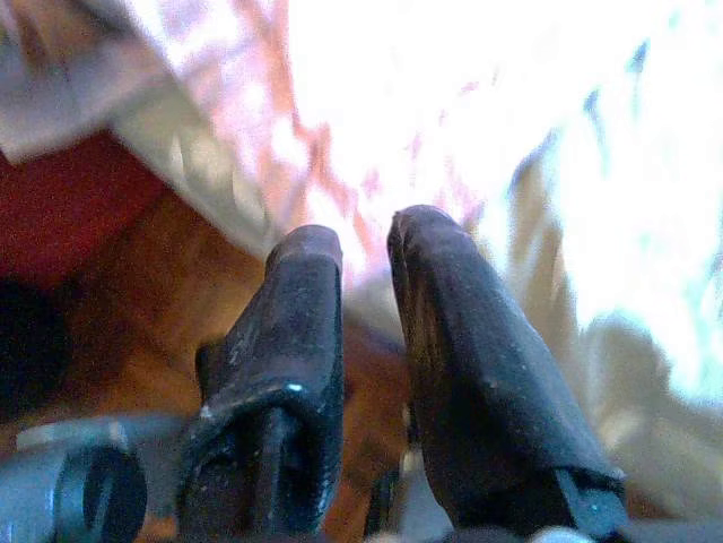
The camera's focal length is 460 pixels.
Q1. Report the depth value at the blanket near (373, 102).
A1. Looks like 23.2 cm.

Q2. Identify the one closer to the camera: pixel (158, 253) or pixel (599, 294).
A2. Pixel (599, 294).

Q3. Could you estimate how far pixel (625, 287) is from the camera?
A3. It's about 23.4 cm away.

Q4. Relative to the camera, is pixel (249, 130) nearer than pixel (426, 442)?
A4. No

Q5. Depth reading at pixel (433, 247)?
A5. 7.5 cm, roughly.

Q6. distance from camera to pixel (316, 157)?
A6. Looks like 24.4 cm.

